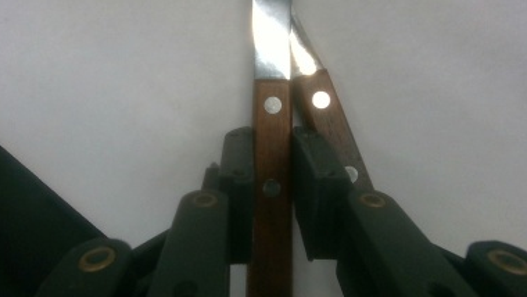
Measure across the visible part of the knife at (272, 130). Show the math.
Actual size ~ 1.1 cm
Opposite edges: (254, 130), (290, 130)
Apparent size = 290 - 254 = 36 px
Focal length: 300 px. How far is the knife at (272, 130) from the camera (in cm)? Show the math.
Depth = focal length * actual size / apparent size = 300 * 1.1 / 36 = 9.2 cm
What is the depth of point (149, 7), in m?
0.120
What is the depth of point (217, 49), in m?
0.118
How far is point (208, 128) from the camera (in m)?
0.115
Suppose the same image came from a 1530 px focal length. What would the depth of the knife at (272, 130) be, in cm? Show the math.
Depth = focal length * actual size / apparent size = 1530 * 1.1 / 36 = 46.8 cm
